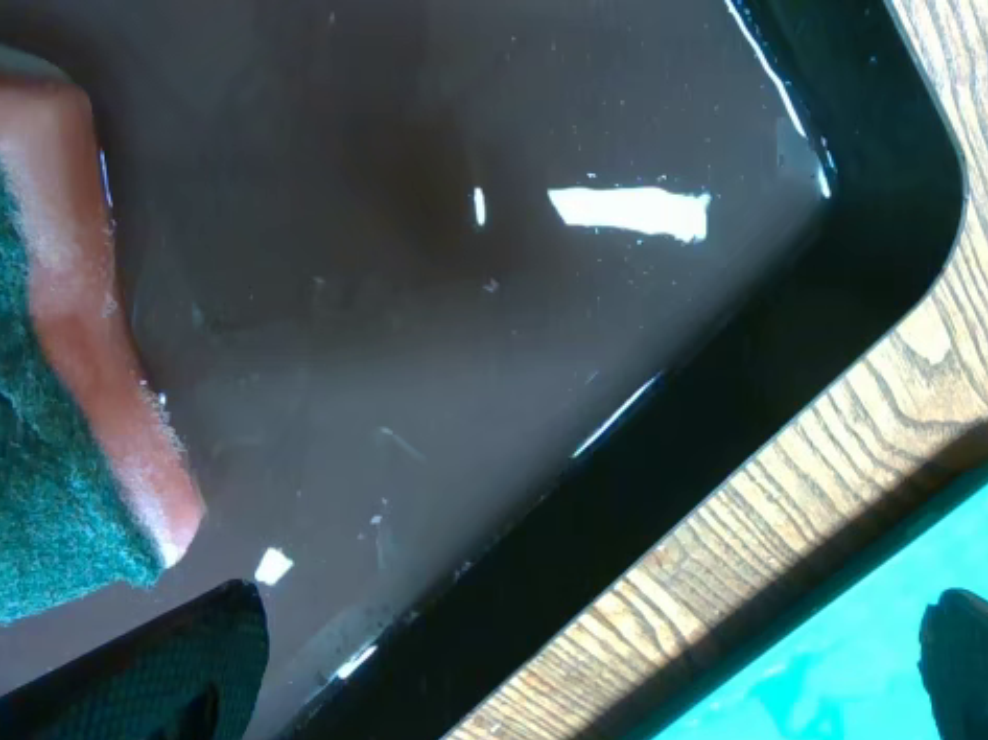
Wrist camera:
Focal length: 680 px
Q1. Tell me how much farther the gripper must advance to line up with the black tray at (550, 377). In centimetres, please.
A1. That'd be 8.5 centimetres.

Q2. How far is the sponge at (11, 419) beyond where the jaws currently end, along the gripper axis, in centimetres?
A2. 3.1 centimetres along the approach axis.

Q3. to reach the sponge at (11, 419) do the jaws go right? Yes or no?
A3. no

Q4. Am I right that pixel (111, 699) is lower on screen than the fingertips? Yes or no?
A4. Yes.

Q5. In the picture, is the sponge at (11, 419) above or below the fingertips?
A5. The sponge at (11, 419) appears above the fingertips in the picture.

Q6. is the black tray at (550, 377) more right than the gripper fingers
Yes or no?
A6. no

